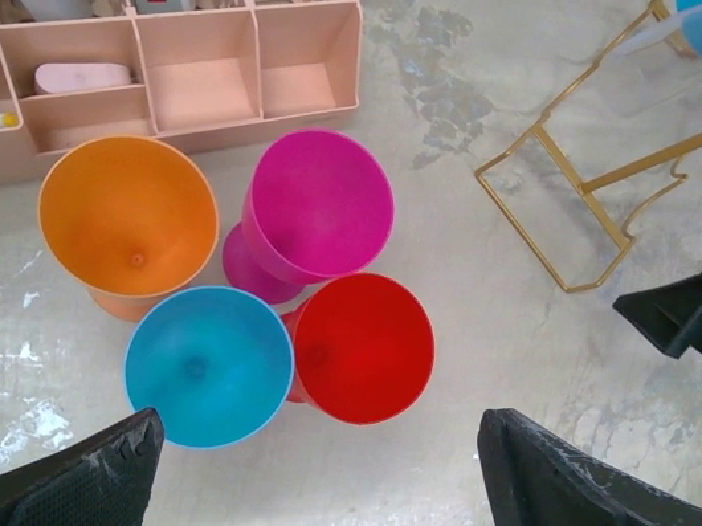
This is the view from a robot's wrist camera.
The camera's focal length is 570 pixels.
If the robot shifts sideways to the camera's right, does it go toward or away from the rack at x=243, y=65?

Away from.

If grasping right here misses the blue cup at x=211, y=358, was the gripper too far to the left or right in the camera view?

Right.

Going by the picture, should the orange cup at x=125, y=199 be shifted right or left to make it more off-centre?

Left.

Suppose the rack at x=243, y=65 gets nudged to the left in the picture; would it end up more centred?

No.

